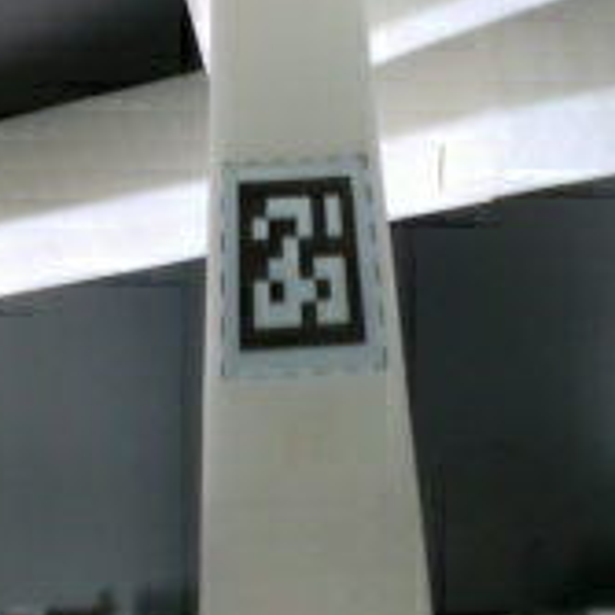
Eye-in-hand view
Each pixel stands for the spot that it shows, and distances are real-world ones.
What's the distance between pixel (281, 311) and pixel (244, 436)?
14 mm
In the actual world, pixel (473, 127) is how far from pixel (278, 561)?
119 mm
From where the camera stands, is pixel (163, 300) or pixel (278, 561) closer?
Pixel (278, 561)
Find the distance between pixel (16, 425) and pixel (27, 469).
29 mm
So how far away from us is pixel (281, 311) in this picture?
93 mm
Which is farther out, pixel (473, 127) or pixel (16, 425)?
Pixel (16, 425)
Depth to pixel (27, 469), please.
330 mm
Could you estimate how far pixel (244, 436) is from the camera?
85 mm
